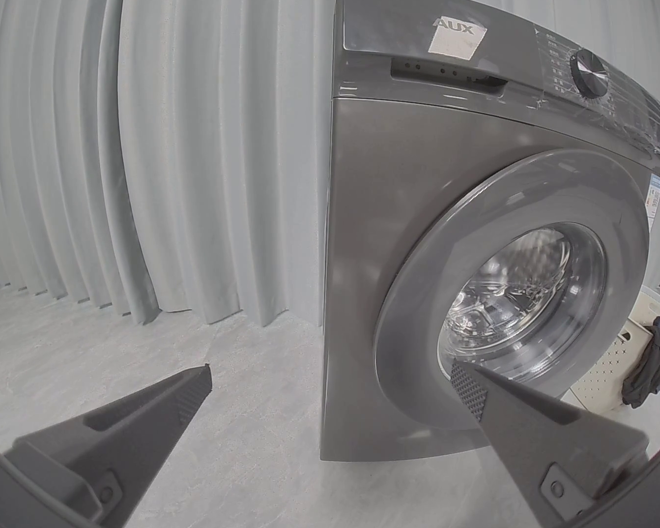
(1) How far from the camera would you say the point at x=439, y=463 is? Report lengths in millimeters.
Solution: 520 millimeters
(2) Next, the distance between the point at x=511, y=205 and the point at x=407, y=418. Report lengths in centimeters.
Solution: 40.3 centimeters
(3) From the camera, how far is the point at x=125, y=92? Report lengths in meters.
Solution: 0.560 meters
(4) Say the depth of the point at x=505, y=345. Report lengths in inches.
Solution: 17.3 inches
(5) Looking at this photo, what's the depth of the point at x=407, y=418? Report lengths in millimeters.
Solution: 430 millimeters
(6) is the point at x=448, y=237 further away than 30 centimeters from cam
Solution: No
